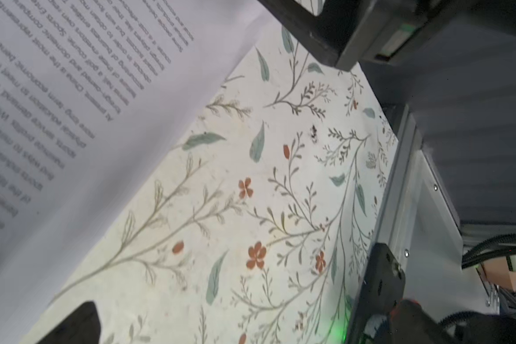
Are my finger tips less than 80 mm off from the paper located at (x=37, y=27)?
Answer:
No.
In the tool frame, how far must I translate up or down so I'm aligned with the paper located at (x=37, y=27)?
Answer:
Up 72 mm.
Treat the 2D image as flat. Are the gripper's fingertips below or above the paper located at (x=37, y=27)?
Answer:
Below.
